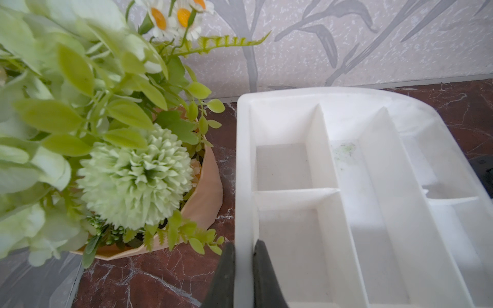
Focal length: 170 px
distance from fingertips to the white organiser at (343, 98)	12.0 cm
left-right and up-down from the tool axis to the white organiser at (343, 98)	7.4 cm to the right / 6.4 cm up
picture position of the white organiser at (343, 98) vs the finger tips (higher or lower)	higher
